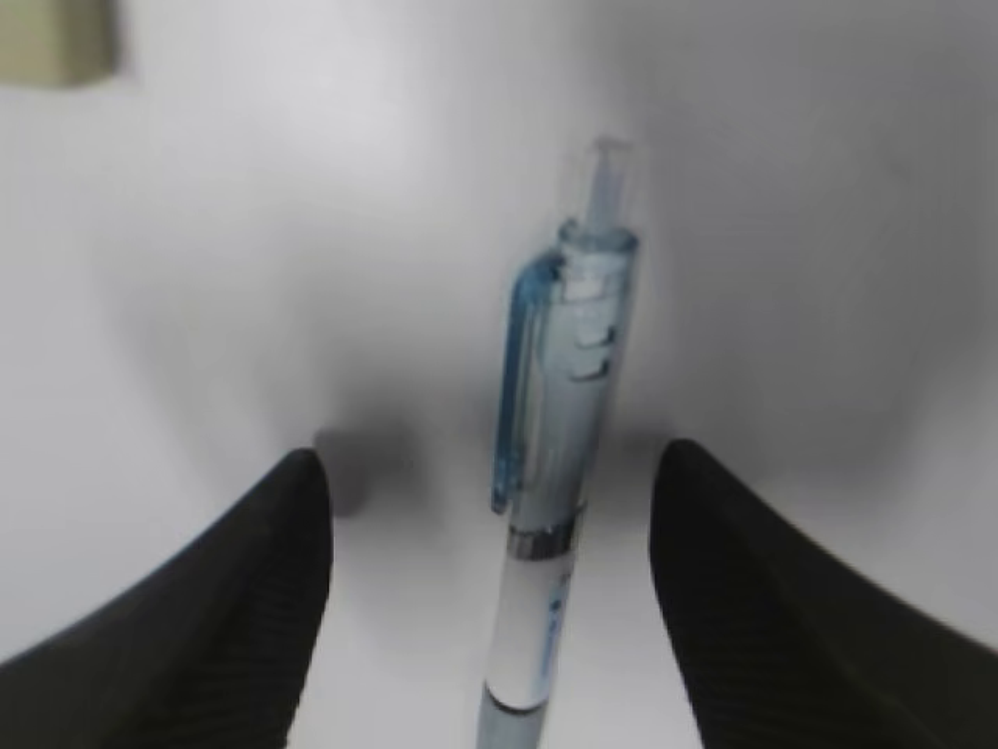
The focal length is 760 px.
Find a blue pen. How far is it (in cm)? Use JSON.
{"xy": [569, 308], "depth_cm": 11.0}
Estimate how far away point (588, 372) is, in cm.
11.4
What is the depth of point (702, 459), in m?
0.111
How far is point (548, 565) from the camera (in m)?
0.127
